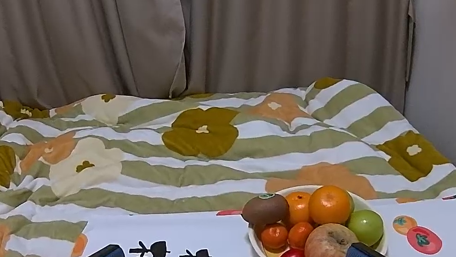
Query: Looking at this picture, how long is the brown kiwi in meters? No need to be exact. Just the number.
Result: 0.07
Query: What gripper opening do I need for the brown kiwi in meters? No need to be exact. Just the number.
Result: 0.04
Query: how far away is the red tomato located at <419, 236> from the brown kiwi located at <264, 210>
In meters, please. No need to be exact. Just the number.
Result: 0.26
